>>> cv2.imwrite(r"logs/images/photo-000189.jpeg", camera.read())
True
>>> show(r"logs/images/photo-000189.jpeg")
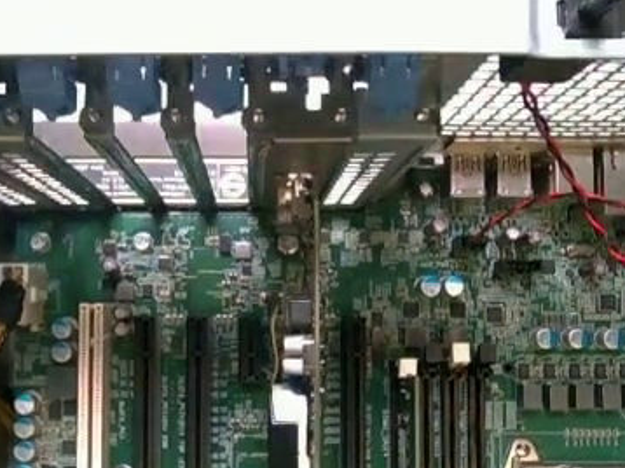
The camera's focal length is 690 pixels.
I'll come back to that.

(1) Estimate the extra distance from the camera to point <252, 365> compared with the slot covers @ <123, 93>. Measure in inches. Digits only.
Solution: 4.3
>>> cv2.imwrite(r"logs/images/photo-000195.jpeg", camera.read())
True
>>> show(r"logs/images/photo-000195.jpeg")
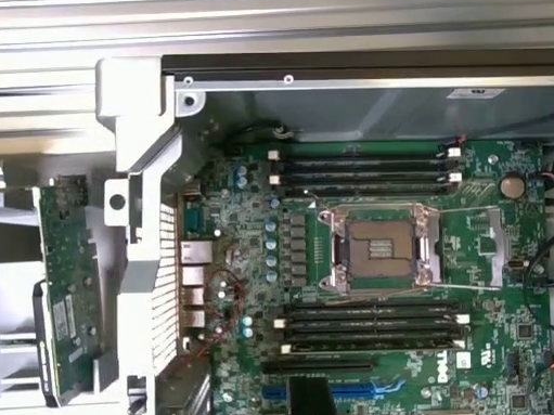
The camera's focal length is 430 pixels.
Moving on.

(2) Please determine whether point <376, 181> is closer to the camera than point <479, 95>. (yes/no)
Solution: No.
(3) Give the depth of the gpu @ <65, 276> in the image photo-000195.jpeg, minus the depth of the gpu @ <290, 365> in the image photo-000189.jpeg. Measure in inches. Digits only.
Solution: 3.4
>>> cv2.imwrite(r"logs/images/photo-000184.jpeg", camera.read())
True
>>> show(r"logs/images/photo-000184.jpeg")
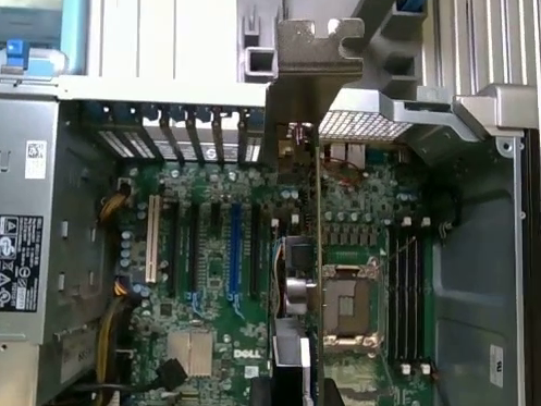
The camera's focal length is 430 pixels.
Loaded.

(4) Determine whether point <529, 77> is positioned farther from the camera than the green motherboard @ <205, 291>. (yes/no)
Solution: Yes.
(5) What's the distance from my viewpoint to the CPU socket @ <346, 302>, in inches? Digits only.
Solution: 17.1
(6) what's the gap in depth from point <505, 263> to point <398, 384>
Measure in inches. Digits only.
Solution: 4.3
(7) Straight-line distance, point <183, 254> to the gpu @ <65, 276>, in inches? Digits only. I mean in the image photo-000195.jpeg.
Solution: 3.4
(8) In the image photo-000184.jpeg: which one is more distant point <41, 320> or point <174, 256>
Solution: point <174, 256>
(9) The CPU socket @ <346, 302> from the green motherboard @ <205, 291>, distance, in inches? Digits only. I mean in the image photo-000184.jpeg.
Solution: 5.7
